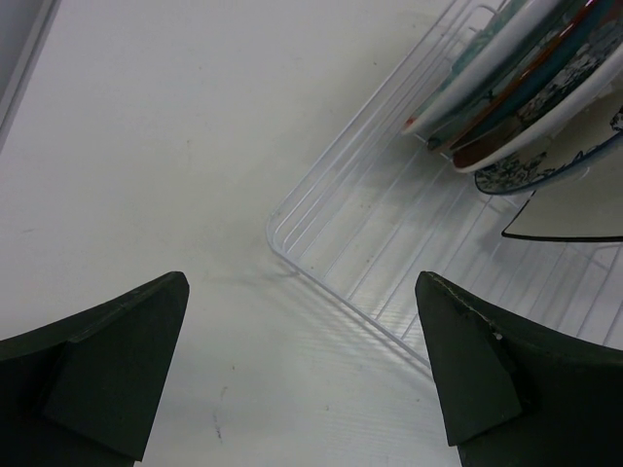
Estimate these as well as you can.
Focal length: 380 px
To line the patterned round plate at [594, 130] up with the gripper, the robot's other arm would have to move it in this image to the left.
Left/right direction to push the patterned round plate at [594, 130] to the plain white plate at [477, 75]: left.
